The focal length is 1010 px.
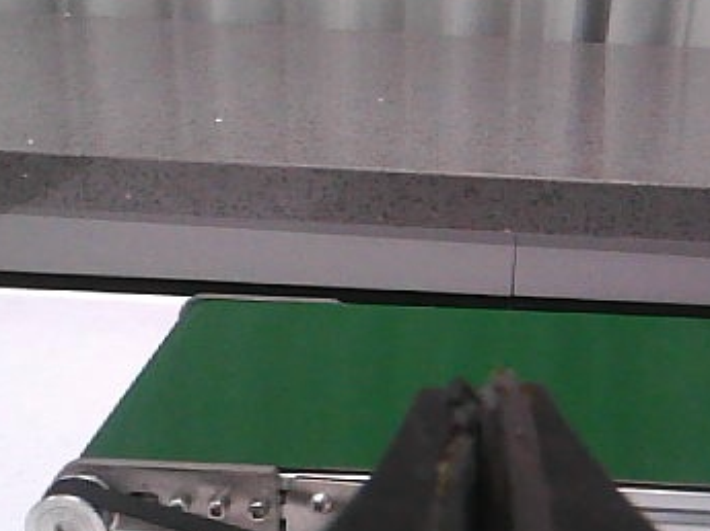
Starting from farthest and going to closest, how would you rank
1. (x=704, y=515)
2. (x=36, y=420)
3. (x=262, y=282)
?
(x=262, y=282), (x=36, y=420), (x=704, y=515)

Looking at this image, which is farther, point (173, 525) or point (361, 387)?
point (361, 387)

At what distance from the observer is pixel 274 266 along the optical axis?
2.294 feet

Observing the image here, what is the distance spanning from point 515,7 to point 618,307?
624 millimetres

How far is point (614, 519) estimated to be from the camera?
8.5 centimetres

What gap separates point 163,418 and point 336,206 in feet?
0.92

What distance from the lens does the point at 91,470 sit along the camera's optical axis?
380 millimetres

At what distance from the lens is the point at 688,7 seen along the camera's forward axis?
1140mm

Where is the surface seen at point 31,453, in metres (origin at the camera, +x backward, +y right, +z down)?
(-0.526, -0.157, 0.092)

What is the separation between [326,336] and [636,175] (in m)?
0.27

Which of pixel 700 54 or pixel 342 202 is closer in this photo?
pixel 342 202

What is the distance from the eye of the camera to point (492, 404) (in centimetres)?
11.5

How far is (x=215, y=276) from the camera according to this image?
27.93 inches

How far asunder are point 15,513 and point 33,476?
29mm

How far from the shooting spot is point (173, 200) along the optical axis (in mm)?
685

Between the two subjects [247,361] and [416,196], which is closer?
[247,361]

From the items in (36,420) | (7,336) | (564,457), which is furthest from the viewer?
(7,336)

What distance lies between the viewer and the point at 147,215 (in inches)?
27.28

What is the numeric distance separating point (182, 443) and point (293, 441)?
0.135ft

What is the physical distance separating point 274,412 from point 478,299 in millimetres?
300

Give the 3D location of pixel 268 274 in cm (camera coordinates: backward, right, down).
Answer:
(-70.3, -5.8, 0.6)

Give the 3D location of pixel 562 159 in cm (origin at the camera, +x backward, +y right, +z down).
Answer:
(-68.0, 14.2, -7.3)

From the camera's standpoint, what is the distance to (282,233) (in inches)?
27.03
